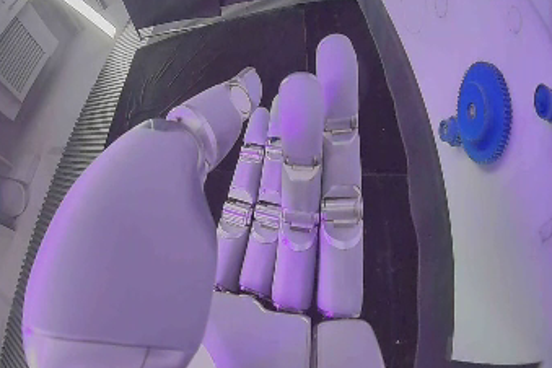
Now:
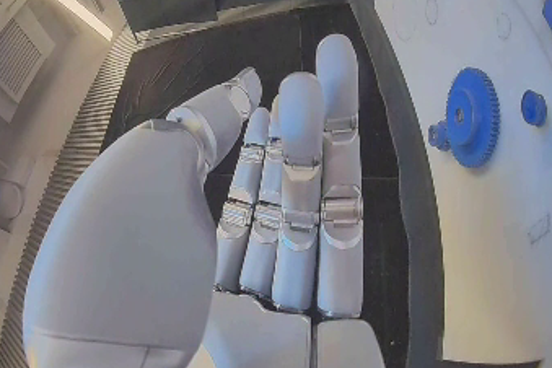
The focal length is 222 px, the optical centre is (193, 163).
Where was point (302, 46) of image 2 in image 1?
[306, 41]
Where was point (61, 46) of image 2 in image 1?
[64, 43]
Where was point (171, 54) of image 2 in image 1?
[175, 50]
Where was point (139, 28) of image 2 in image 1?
[142, 25]
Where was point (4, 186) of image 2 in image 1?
[8, 184]
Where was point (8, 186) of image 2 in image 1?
[13, 184]
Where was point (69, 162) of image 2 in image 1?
[72, 159]
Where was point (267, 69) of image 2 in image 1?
[271, 65]
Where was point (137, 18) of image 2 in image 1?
[140, 15]
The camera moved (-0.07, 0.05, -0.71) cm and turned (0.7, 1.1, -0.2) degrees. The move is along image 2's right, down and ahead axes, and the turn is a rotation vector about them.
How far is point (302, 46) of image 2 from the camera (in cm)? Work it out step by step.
In image 1: (306, 41)
Lens distortion: too large to triangulate
Depth by eye: about 90.9 cm
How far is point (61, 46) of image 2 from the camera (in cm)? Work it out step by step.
In image 1: (64, 43)
Lens distortion: too large to triangulate
Depth by eye: about 172.4 cm
